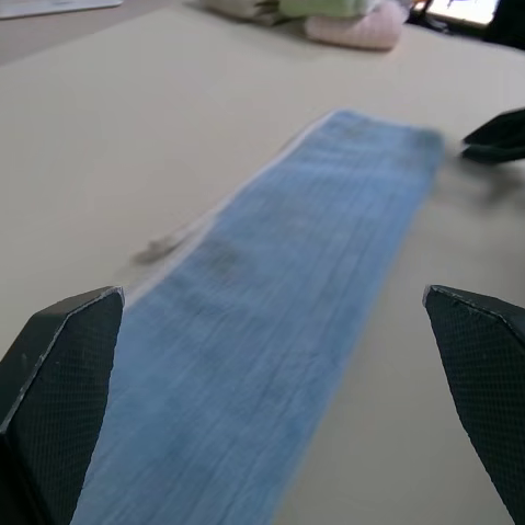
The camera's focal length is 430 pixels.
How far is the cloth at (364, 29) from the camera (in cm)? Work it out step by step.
Physical size: about 11.9 cm
Edge pixels: (318, 40), (405, 21)
Size in pixels = sqrt((405 - 318)^2 + (40 - 21)^2) = 89 px
Depth = focal length * physical size / size in pixels = 430 * 11.9 / 89 = 57.5 cm
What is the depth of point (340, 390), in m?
0.192
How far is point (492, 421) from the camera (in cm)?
7.6
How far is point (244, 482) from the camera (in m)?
0.152
